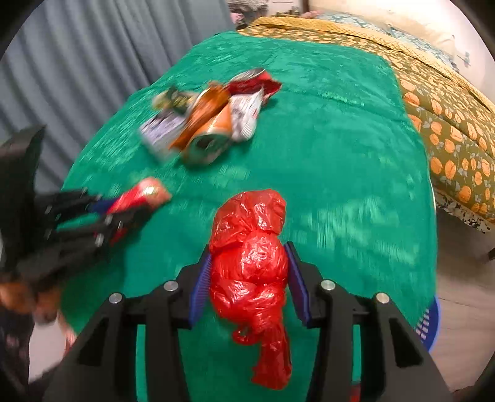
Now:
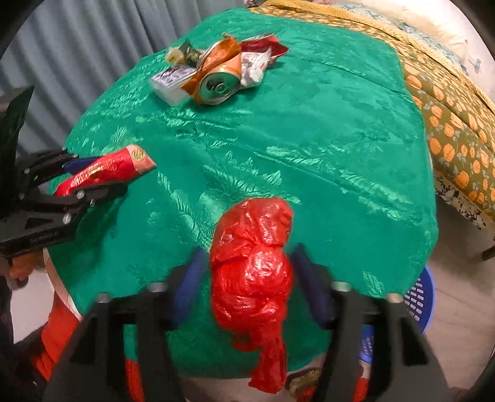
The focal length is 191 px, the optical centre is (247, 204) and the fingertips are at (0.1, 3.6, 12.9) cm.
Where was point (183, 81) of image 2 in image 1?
[172, 137]
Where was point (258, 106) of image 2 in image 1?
[254, 162]
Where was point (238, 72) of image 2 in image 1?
[229, 126]
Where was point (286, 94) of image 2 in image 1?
[282, 144]
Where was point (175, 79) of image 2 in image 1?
[163, 133]
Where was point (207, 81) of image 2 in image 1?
[196, 142]
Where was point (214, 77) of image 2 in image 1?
[204, 138]
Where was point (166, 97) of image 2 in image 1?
[156, 155]
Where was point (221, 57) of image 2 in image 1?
[209, 110]
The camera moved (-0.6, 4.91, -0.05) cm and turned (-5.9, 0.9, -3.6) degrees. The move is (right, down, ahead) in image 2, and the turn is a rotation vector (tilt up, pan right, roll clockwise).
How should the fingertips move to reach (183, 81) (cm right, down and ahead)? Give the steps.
Match in image 1: (172, 137)
Lens distortion: too large to triangulate
Depth ~ 20.2 cm
Right of the camera ~ -8.4 cm
Down from the camera ~ -16.1 cm
From the fingertips = (right, down, depth) - fingertips = (-8.4, -16.1, 20.2) - (0.1, 3.6, 12.9) = (-8.5, -19.7, 7.3) cm
Between the fingers? no
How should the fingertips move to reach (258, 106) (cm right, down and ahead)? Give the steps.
Match in image 1: (254, 162)
Lens distortion: too large to triangulate
Depth ~ 19.8 cm
Right of the camera ~ 1.2 cm
Down from the camera ~ -11.2 cm
From the fingertips = (right, down, depth) - fingertips = (1.2, -11.2, 19.8) - (0.1, 3.6, 12.9) = (1.1, -14.8, 6.9) cm
Between the fingers? no
